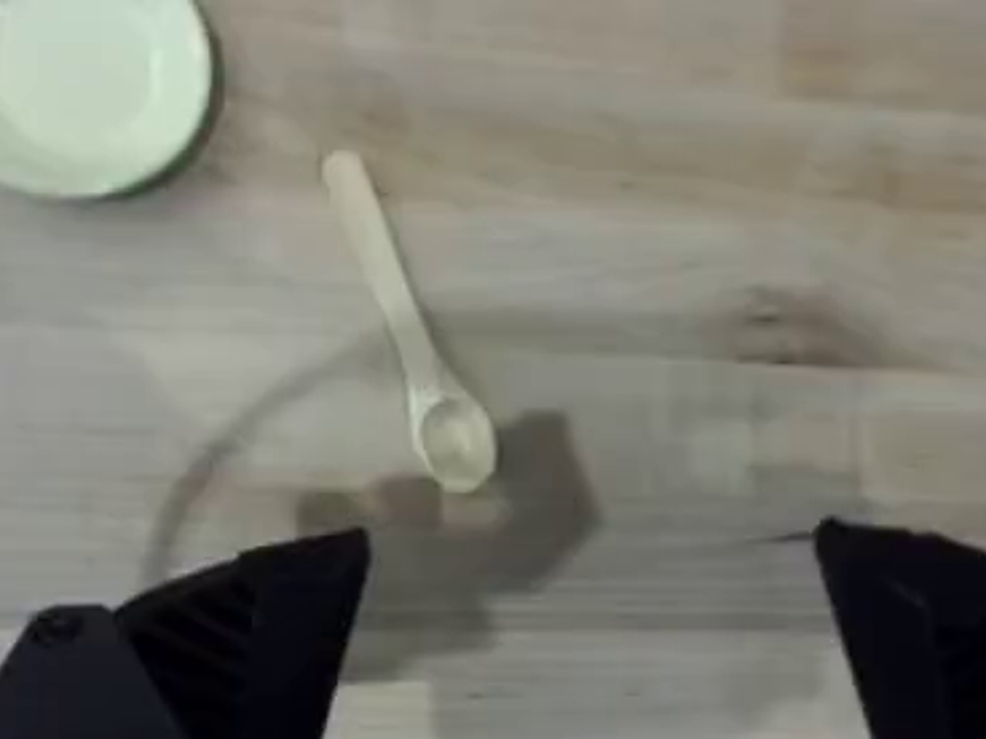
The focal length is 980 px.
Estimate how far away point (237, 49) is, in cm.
29.5
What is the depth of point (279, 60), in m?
0.298
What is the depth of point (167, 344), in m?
0.293
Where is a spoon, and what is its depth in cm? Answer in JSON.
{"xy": [451, 427], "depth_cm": 30.7}
